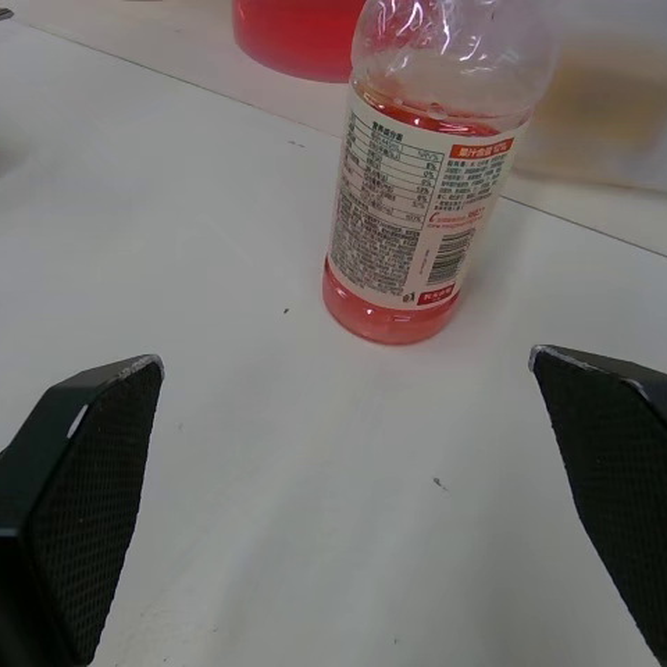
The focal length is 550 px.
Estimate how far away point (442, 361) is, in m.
0.241
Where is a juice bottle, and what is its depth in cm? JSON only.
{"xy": [452, 75], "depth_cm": 16.1}
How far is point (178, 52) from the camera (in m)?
0.414
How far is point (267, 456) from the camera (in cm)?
20.7
